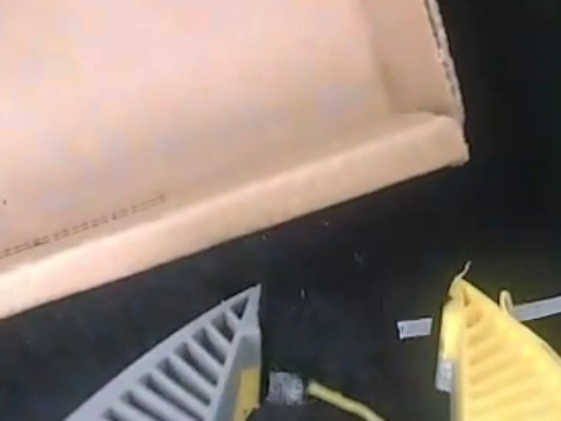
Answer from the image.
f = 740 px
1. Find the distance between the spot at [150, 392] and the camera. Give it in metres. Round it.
Close to 0.10 metres.
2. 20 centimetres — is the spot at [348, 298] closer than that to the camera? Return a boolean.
true
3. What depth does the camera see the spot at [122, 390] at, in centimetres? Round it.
The depth is 10 centimetres.
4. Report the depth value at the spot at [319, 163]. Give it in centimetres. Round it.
That's 10 centimetres.
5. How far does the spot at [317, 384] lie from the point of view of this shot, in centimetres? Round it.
Close to 16 centimetres.
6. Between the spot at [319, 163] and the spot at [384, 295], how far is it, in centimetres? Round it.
Approximately 7 centimetres.
